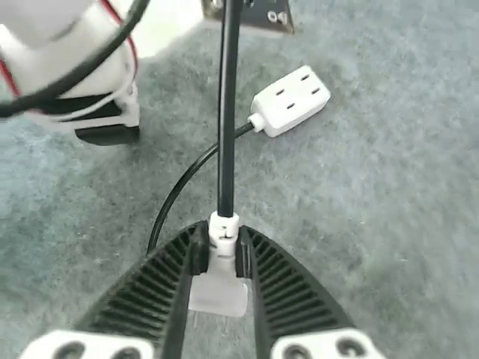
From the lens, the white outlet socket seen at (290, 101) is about 0.22 meters away.
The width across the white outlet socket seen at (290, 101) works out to 0.03 meters.
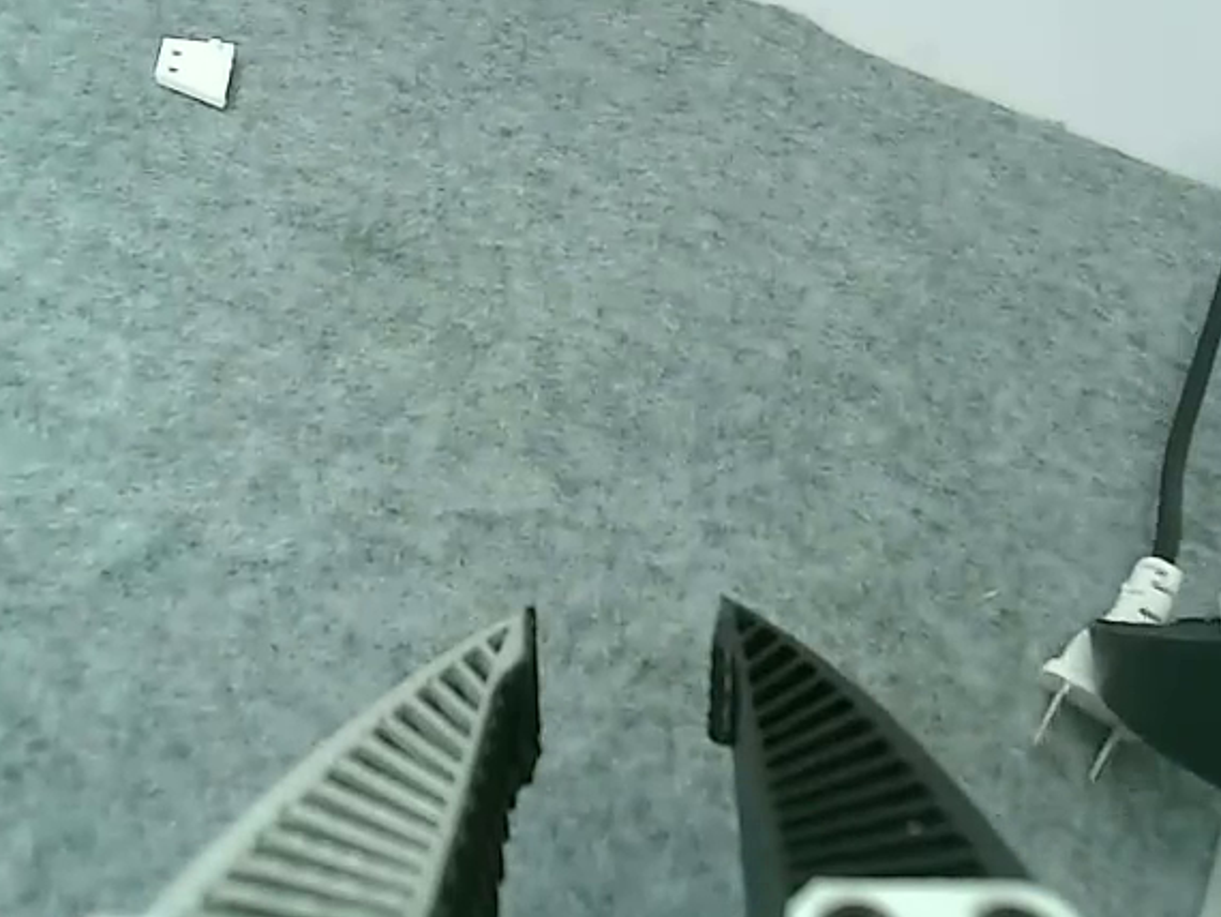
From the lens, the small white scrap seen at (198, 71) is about 0.22 meters away.
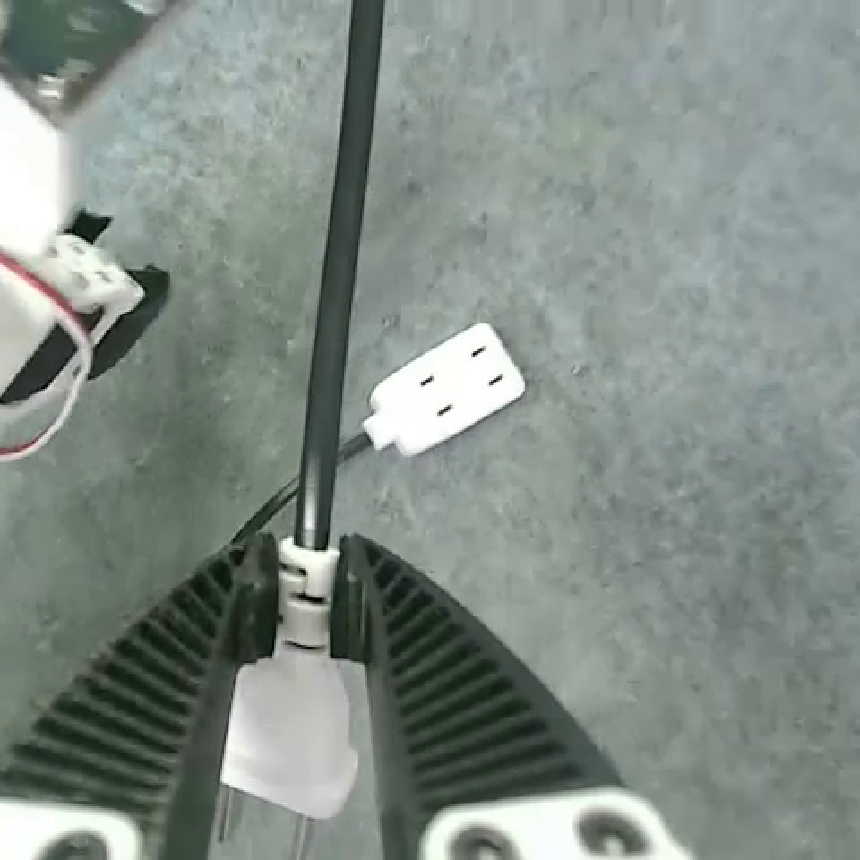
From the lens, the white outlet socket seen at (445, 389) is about 0.28 meters away.
